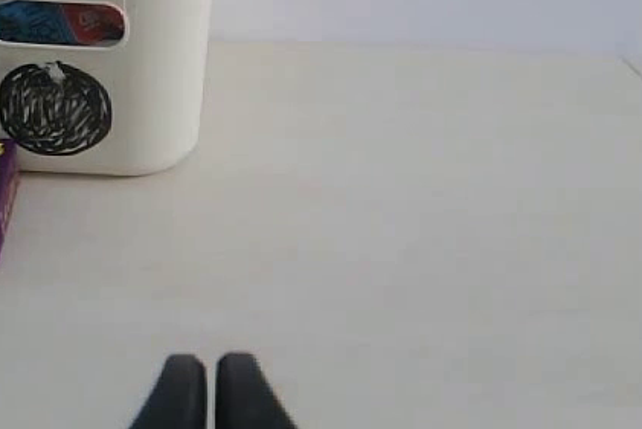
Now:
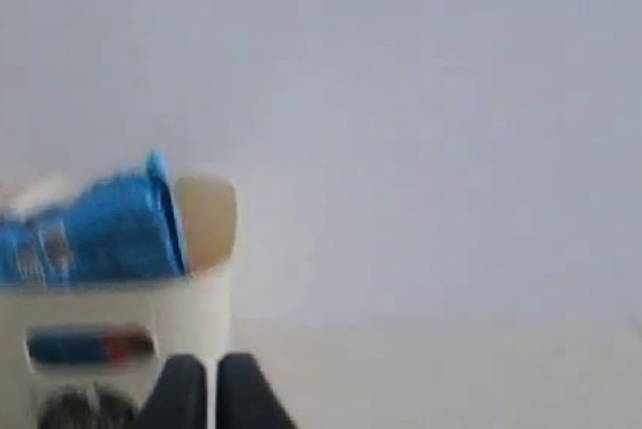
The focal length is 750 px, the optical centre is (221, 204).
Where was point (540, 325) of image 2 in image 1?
[527, 63]
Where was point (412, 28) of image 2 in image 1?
out of view
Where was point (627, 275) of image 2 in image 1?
[628, 15]
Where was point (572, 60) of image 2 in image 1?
out of view
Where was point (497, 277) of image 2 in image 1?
[494, 8]
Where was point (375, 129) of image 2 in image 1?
out of view
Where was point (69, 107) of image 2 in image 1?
out of view
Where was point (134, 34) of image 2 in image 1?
out of view
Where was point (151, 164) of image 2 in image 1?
out of view
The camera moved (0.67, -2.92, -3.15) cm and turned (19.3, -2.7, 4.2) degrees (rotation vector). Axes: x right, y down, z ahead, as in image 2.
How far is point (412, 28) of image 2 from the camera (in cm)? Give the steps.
In image 1: out of view, so can't triangulate
Depth ≈ 61.7 cm
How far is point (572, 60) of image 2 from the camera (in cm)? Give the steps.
In image 1: out of view, so can't triangulate
Depth ≈ 62.0 cm
